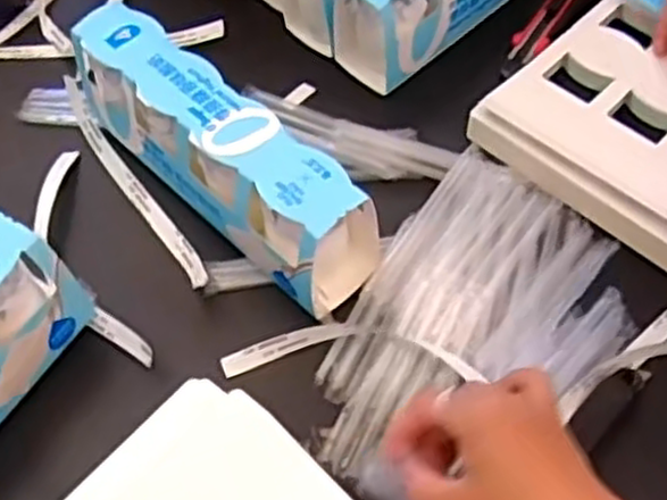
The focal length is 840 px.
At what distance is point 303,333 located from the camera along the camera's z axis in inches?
22.96

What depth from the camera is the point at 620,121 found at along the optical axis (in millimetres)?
668

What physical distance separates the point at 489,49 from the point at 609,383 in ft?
1.055

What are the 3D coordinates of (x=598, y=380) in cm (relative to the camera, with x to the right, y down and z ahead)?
(17.6, 8.6, 55.2)

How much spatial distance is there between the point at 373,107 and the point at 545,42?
16.2 cm

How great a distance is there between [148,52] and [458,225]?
0.256 meters

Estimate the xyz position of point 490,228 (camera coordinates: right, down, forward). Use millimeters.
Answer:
(117, -16, 618)

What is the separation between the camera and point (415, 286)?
0.581 metres

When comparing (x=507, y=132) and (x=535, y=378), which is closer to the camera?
(x=535, y=378)

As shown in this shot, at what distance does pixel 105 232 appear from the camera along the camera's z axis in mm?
653

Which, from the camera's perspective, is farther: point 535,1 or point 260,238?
point 535,1

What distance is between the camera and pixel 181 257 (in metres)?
0.630

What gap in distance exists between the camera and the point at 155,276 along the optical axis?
2.060 feet

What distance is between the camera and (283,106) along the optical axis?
27.16 inches

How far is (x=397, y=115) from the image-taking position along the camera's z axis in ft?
2.319

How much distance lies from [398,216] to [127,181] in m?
0.218

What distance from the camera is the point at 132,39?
0.612 m

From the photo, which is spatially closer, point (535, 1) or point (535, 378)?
point (535, 378)

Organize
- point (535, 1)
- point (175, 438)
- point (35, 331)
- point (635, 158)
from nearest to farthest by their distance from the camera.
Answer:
point (175, 438), point (35, 331), point (635, 158), point (535, 1)

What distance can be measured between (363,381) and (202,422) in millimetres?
132

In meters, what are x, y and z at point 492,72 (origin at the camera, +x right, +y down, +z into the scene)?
(0.137, -0.153, 0.712)

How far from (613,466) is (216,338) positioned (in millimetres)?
289

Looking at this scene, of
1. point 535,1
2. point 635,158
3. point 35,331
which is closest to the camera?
point 35,331
